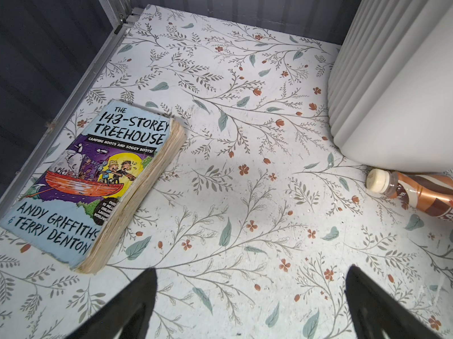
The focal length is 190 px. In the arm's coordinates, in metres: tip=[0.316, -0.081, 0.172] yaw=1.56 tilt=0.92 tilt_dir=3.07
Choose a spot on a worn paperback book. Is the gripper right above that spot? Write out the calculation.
Worn paperback book: at (96, 181)
Where the gripper would land: (238, 273)
Offset right in the image ≈ -0.181 m
Offset up in the image ≈ 0.099 m
Image right, in the arm's axes = (cos(yaw), sin(yaw)) = (cos(1.56), sin(1.56)) = (0.011, 1.000)
Image up, in the arm's axes = (-sin(yaw), cos(yaw)) = (-1.000, 0.011)
Move = offset right × image right + offset up × image up = -0.181 × (0.011, 1.000) + 0.099 × (-1.000, 0.011) = (-0.101, -0.180) m
Target = tip + move = (0.316, -0.081) + (-0.101, -0.180) = (0.215, -0.261) m
Distance to move = √((-0.101)² + (-0.180)²) = 0.206 m
Lined up (within 0.02 m)? 0.206 ≥ 0.02, so no
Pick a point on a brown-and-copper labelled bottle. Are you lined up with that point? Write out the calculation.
Brown-and-copper labelled bottle: at (449, 202)
Where the gripper would land: (238, 273)
Offset right in the image ≈ 0.268 m
Offset up in the image ≈ 0.075 m
Image right, in the arm's axes = (cos(yaw), sin(yaw)) = (cos(1.56), sin(1.56)) = (0.011, 1.000)
Image up, in the arm's axes = (-sin(yaw), cos(yaw)) = (-1.000, 0.011)
Move = offset right × image right + offset up × image up = 0.268 × (0.011, 1.000) + 0.075 × (-1.000, 0.011) = (-0.072, 0.269) m
Target = tip + move = (0.316, -0.081) + (-0.072, 0.269) = (0.244, 0.188) m
Distance to move = √((-0.072)² + 0.269²) = 0.278 m
Lined up (within 0.02 m)? 0.278 ≥ 0.02, so no
